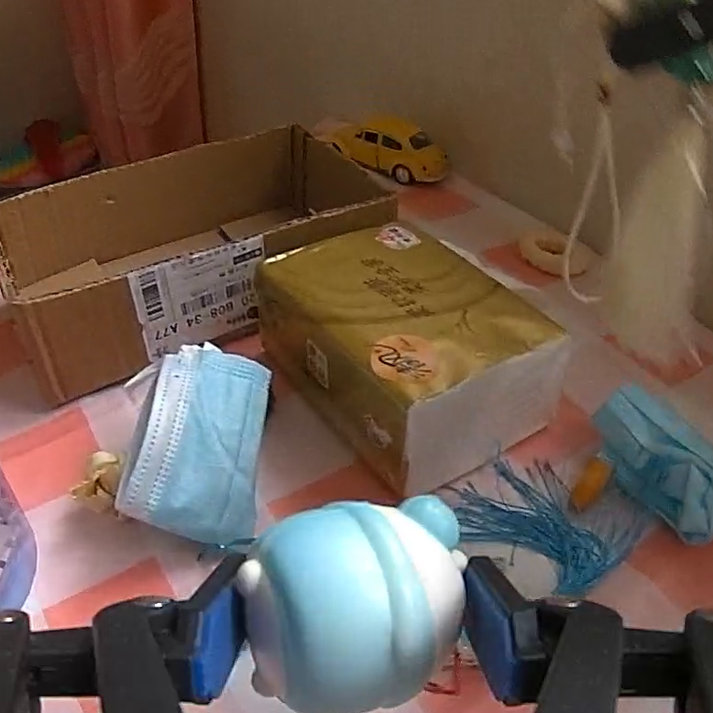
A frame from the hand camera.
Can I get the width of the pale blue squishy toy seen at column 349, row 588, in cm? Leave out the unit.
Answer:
4.2
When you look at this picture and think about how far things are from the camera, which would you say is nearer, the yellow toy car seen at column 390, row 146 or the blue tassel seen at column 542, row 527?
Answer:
blue tassel
